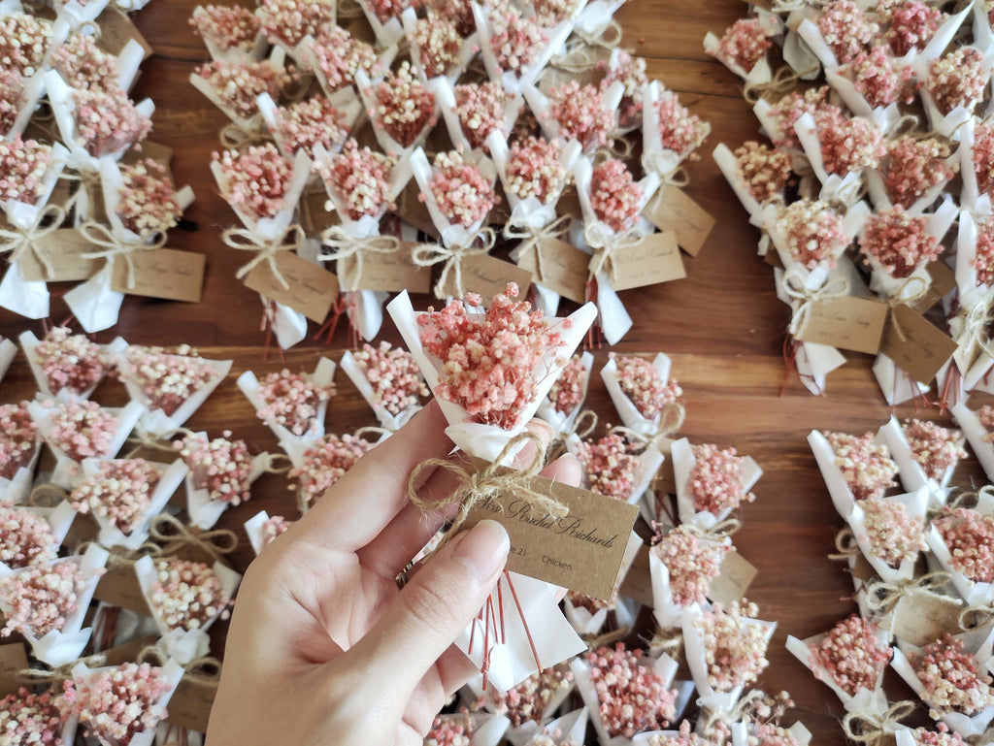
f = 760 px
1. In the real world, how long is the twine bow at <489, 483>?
approximately 0.036 metres
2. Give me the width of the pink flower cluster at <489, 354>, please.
approximately 0.040 metres
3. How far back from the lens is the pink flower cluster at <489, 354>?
approximately 0.202 metres
